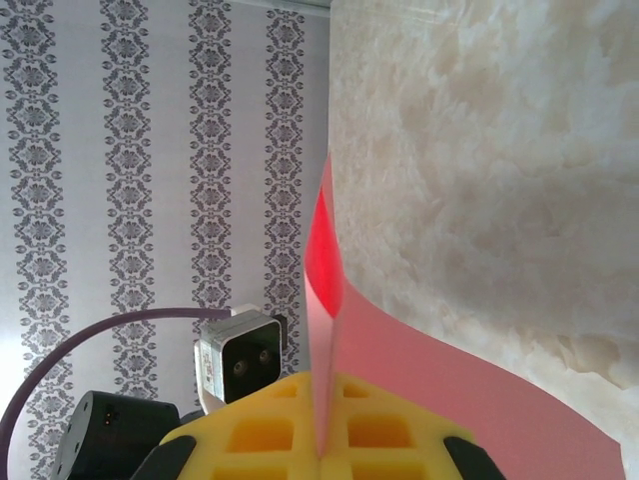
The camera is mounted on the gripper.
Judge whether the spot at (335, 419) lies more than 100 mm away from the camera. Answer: no
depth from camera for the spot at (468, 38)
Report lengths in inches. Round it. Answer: approx. 13 in
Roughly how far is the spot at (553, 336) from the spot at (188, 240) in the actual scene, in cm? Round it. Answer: approx. 59 cm
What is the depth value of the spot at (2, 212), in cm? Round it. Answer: approx. 61 cm
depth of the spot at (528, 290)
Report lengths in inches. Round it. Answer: approx. 11 in
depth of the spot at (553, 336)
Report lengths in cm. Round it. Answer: approx. 26 cm
